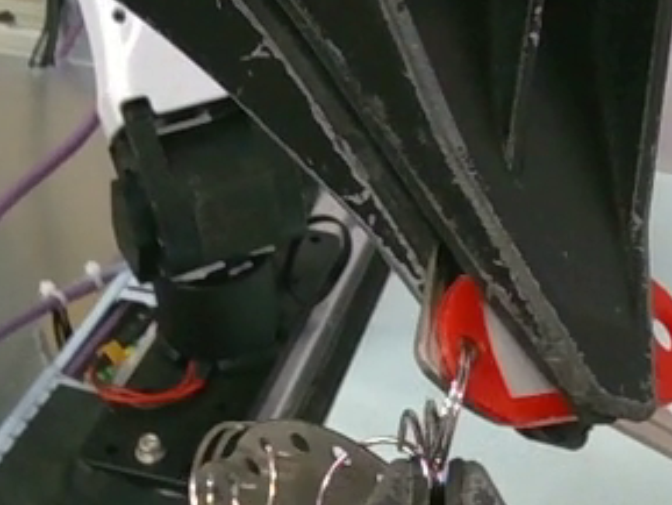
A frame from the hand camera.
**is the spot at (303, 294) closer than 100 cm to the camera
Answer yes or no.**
Yes.

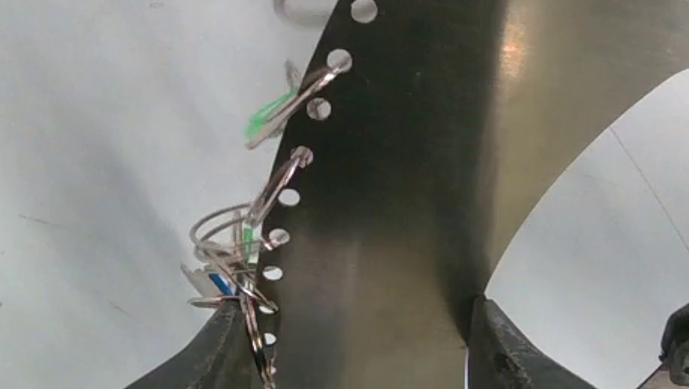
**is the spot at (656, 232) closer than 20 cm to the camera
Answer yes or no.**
No.

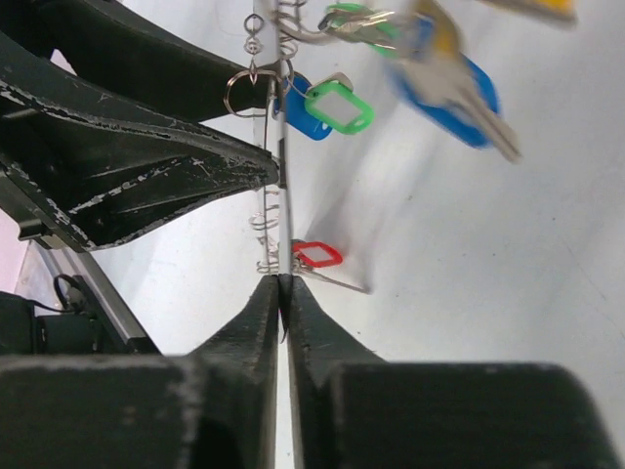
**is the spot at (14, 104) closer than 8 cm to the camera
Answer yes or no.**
No.

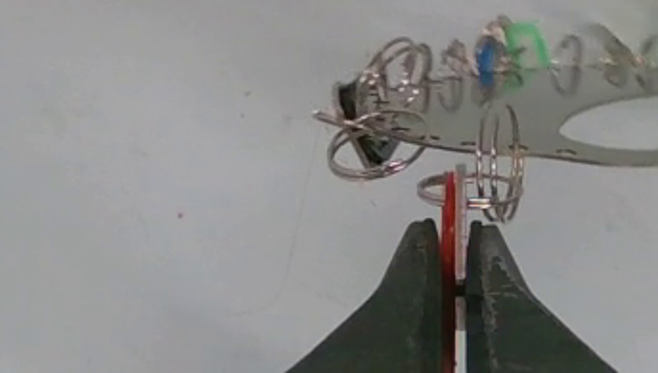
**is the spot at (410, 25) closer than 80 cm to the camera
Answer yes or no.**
Yes.

